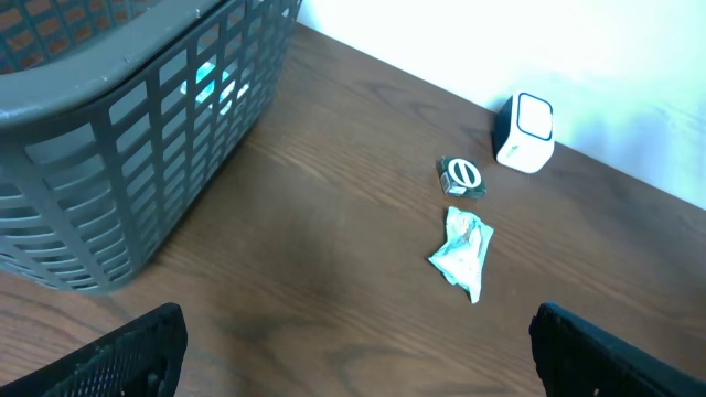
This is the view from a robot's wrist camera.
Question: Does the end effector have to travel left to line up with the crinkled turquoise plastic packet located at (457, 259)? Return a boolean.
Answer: False

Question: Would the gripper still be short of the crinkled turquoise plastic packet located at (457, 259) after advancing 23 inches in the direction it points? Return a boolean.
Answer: False

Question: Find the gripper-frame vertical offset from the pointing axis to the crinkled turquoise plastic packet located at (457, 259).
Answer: 7.5 inches down

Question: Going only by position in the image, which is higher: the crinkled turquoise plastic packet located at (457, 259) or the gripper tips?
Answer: The crinkled turquoise plastic packet located at (457, 259)

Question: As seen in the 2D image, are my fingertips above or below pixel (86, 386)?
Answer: Above

